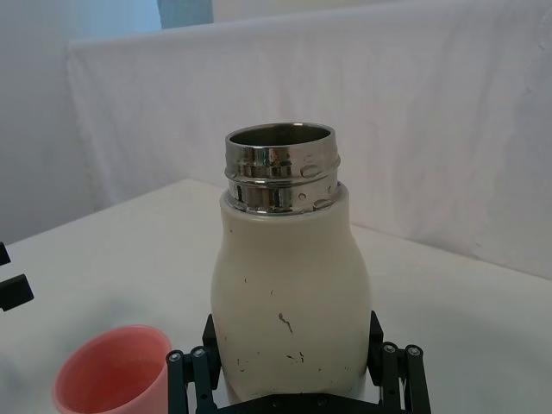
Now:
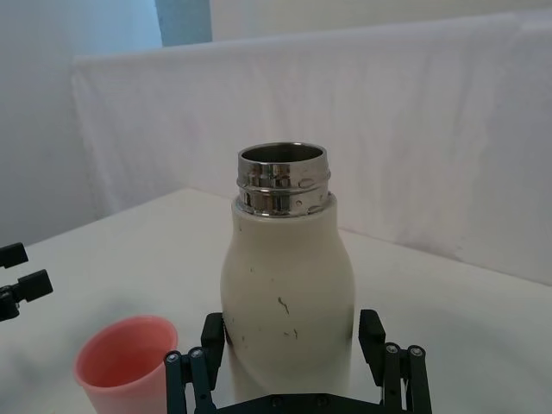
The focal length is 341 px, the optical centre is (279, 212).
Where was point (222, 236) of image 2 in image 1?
[224, 230]
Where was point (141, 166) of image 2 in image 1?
[139, 155]
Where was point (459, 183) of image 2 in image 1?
[480, 175]
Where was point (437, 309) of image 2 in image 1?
[456, 312]
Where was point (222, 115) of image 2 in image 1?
[224, 101]
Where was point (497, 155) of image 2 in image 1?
[524, 145]
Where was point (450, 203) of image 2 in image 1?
[469, 198]
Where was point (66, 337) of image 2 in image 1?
[56, 341]
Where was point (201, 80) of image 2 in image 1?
[201, 65]
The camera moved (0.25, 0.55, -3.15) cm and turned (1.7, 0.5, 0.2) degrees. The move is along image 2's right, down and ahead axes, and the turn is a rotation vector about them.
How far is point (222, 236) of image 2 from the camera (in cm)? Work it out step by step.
Same point in image 1: (224, 230)
Lens distortion: small
With the camera's turn undone = (224, 230) rotated by (-1.7, -0.5, -0.2) degrees = (221, 240)
Parallax in y = 240 − 236 = 4 px, too small to triangulate
Depth ≈ 58.1 cm
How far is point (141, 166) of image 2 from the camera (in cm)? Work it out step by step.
Same point in image 1: (139, 155)
Lens distortion: small
With the camera's turn undone = (139, 155) rotated by (-1.7, -0.5, -0.2) degrees = (136, 166)
Parallax in x = 136 − 141 = -5 px, too small to triangulate
Depth ≈ 85.6 cm
